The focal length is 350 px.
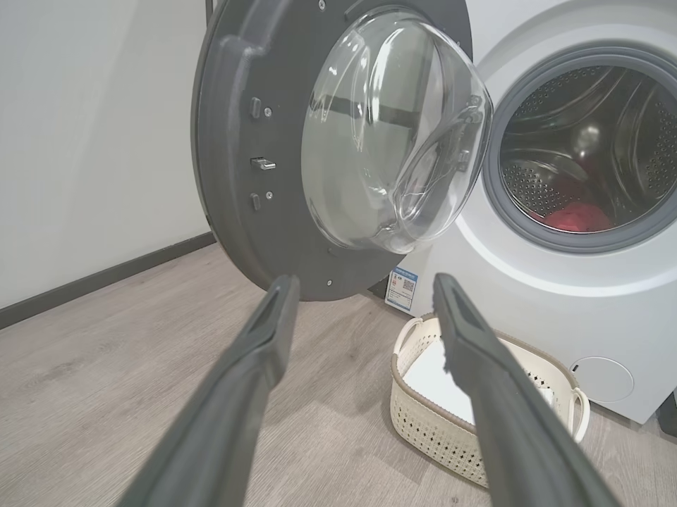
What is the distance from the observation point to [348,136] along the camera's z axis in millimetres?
361

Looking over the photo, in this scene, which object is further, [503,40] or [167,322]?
[167,322]

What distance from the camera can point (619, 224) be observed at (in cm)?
53.2

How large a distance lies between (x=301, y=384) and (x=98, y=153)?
2.258 ft

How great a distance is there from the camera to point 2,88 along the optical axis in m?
0.64

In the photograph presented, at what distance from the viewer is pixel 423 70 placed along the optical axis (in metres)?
0.37

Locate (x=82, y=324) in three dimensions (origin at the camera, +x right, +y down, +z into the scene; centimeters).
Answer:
(-58.9, 16.4, 85.6)

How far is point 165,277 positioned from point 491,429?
43.02 inches

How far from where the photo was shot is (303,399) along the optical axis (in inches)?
27.26

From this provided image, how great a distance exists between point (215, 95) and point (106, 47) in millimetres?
656

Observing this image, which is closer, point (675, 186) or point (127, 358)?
point (675, 186)

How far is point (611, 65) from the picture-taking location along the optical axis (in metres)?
0.46

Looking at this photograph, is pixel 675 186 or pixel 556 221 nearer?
pixel 675 186

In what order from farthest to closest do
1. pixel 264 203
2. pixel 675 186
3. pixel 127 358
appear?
pixel 127 358, pixel 675 186, pixel 264 203

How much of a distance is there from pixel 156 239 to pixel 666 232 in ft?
3.86

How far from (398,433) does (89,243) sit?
0.84 m

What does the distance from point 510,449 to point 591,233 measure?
2.167ft

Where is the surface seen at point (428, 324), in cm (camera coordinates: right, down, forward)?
(18.0, 14.2, 68.4)

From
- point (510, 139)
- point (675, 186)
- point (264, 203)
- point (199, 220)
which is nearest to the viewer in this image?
point (264, 203)

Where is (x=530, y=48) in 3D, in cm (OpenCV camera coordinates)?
(30.6, -33.1, 50.9)

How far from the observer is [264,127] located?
0.32 metres

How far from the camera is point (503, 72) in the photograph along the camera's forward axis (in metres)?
0.55

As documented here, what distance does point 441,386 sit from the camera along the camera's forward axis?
65.8 cm
